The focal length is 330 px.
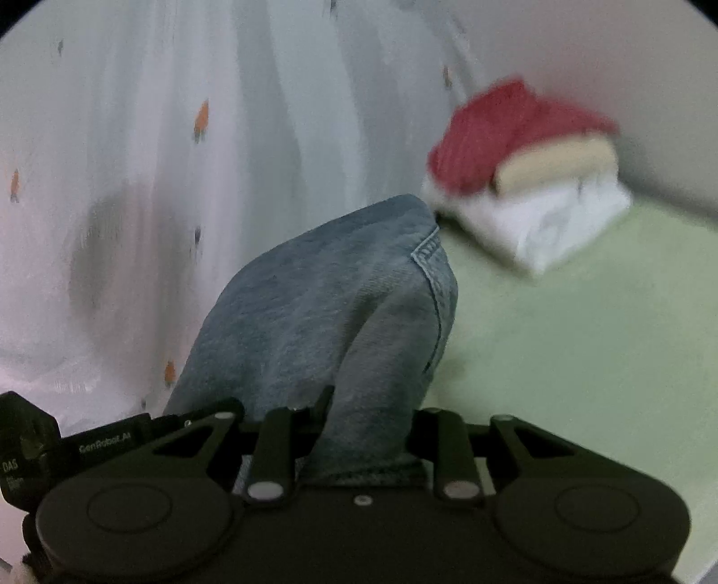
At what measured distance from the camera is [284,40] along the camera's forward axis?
39.4cm

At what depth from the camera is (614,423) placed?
217 millimetres

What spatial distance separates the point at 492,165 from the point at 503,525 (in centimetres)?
36.1

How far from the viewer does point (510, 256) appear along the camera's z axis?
1.196ft

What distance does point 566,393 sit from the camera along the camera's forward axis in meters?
0.27

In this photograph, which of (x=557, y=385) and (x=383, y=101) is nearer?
(x=557, y=385)

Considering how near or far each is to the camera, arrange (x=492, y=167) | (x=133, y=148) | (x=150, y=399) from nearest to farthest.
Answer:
1. (x=492, y=167)
2. (x=133, y=148)
3. (x=150, y=399)

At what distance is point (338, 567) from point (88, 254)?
689 millimetres

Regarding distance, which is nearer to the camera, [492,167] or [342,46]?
[492,167]

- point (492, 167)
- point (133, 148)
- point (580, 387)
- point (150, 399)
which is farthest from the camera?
point (150, 399)

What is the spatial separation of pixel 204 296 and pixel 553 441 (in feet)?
1.90

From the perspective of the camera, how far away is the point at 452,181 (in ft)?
1.15

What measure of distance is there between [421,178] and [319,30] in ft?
1.09

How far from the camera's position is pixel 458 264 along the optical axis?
524 millimetres

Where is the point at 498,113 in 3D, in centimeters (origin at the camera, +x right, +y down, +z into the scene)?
(17.7, -26.4, 36.0)

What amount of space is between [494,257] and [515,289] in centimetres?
8.8

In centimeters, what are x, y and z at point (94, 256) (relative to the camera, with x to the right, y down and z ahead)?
(-51.3, -10.6, 47.0)

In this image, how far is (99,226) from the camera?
1.484ft

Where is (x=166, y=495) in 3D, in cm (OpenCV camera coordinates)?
(-3.7, 3.4, 4.7)

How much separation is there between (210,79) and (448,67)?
1.403 ft

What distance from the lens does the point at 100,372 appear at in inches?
21.97

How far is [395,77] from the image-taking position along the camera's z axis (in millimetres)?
476

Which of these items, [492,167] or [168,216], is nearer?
[492,167]
